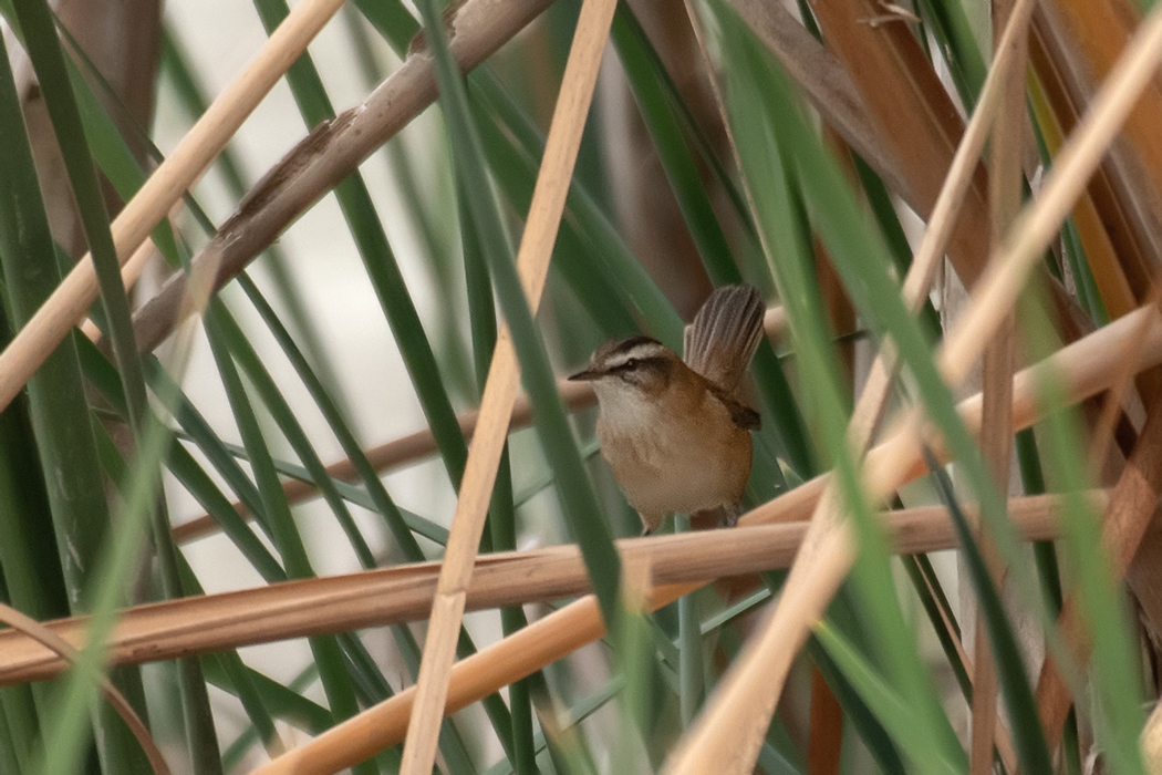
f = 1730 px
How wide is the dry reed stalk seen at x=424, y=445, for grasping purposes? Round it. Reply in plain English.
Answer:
The estimated width of the dry reed stalk seen at x=424, y=445 is 1 cm.
